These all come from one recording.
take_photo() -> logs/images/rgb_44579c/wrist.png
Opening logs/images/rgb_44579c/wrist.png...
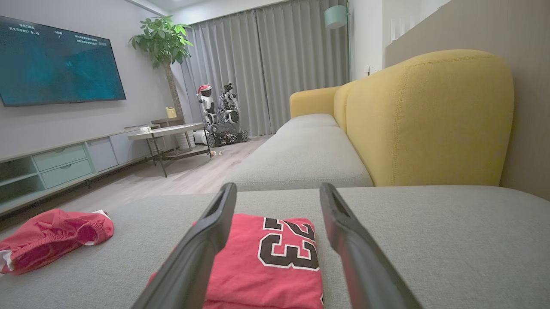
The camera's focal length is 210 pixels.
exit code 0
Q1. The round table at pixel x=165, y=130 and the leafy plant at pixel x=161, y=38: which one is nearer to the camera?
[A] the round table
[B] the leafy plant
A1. [A]

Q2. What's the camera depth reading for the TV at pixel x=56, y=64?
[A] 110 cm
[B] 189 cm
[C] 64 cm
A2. [B]

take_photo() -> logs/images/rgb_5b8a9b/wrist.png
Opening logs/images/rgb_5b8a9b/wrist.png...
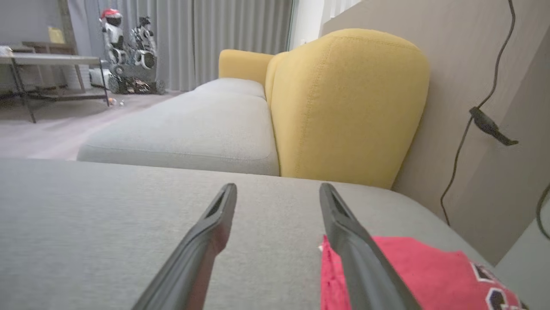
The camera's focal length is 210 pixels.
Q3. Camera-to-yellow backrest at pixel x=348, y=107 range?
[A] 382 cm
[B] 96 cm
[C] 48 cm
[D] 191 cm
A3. [C]

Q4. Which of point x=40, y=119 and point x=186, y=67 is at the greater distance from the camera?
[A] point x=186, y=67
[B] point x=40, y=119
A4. [A]

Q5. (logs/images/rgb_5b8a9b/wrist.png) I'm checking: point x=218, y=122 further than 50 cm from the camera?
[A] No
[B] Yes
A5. [B]

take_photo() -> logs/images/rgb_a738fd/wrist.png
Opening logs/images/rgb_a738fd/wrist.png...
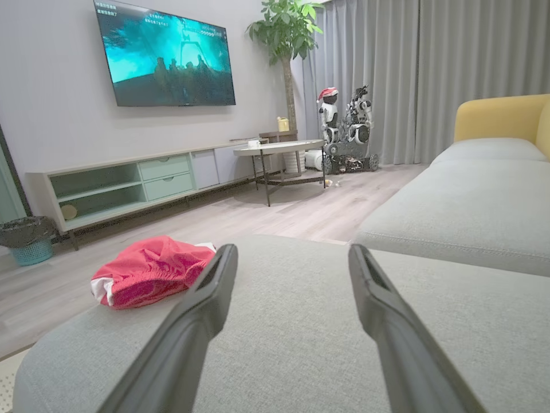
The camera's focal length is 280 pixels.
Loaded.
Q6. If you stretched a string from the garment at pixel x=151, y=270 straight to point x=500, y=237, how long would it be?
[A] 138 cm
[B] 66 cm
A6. [B]

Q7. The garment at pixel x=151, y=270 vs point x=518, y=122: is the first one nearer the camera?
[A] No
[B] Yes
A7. [B]

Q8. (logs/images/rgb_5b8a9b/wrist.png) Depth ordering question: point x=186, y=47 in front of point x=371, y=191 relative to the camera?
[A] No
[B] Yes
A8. [A]

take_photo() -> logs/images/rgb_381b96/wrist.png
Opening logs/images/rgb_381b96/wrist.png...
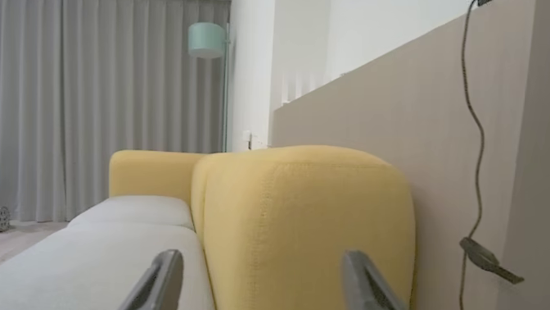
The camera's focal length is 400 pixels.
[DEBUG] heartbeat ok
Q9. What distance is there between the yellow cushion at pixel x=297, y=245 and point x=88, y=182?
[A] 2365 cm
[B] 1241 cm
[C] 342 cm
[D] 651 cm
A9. [C]

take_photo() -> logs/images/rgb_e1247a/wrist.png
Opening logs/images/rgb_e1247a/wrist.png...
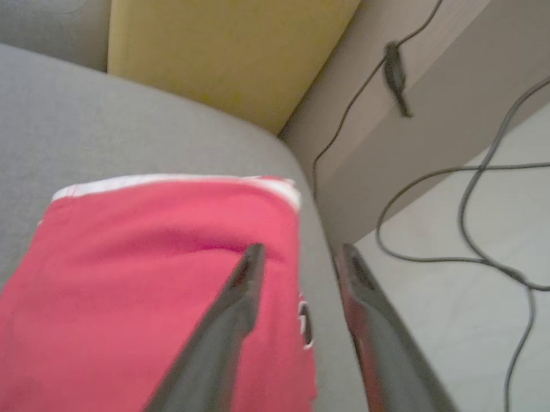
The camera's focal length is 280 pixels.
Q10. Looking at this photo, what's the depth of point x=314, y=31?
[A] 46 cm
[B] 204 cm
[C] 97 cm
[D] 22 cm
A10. [A]

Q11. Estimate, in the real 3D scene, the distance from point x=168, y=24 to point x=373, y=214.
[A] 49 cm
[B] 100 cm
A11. [A]

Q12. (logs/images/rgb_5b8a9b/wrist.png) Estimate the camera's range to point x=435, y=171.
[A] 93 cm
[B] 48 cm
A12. [B]

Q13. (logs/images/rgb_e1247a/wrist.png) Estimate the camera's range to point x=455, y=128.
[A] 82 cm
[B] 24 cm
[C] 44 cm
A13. [C]

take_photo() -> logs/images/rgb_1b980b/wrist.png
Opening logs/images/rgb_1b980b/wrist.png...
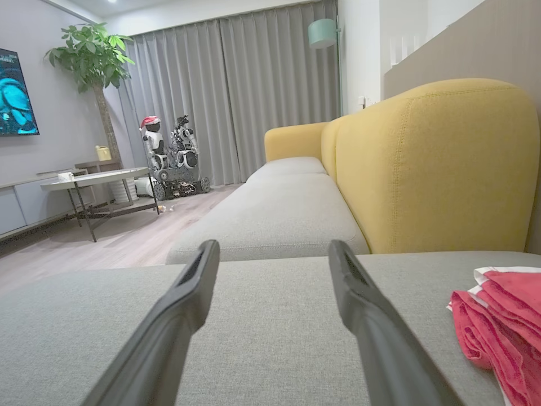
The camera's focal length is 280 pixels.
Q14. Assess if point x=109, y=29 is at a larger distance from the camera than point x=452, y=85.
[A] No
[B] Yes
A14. [B]

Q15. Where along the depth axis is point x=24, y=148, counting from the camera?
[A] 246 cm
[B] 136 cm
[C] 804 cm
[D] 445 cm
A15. [A]

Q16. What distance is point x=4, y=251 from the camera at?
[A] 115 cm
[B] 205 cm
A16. [B]

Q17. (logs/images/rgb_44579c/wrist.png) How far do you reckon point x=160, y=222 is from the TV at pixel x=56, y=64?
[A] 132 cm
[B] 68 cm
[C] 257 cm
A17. [C]

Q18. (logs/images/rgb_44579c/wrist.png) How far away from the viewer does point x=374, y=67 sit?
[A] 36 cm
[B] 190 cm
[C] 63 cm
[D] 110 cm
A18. [B]

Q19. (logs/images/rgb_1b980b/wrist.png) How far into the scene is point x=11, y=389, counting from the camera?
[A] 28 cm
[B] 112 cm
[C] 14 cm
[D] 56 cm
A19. [A]

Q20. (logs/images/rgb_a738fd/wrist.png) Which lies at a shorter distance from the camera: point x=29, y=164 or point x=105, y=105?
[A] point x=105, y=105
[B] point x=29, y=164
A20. [B]

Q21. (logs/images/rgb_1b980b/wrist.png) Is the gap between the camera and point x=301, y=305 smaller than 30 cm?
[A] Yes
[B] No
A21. [B]

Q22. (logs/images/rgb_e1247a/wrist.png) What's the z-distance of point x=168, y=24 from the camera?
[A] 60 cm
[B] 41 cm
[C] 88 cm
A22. [B]

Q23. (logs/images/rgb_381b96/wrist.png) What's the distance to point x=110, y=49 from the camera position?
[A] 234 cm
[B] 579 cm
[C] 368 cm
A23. [C]

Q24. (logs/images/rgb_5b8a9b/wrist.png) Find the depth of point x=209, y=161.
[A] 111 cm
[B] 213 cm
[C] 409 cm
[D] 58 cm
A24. [D]

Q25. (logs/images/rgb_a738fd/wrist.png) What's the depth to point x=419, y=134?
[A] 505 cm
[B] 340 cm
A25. [B]

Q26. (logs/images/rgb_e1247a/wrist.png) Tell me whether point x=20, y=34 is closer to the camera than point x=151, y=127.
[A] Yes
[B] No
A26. [B]

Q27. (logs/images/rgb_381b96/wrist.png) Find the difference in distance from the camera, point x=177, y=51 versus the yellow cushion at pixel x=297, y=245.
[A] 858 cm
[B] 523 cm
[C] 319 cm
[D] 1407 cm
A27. [C]

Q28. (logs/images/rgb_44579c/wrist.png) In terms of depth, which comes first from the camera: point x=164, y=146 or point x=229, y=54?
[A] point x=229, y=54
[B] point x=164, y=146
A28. [B]

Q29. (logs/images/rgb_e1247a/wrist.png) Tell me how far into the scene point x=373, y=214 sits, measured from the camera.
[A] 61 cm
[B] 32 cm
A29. [A]

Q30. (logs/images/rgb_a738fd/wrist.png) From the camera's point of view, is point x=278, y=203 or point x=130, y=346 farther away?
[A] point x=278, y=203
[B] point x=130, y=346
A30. [A]

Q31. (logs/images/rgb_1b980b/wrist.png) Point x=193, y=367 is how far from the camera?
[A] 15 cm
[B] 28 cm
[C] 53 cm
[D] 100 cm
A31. [B]

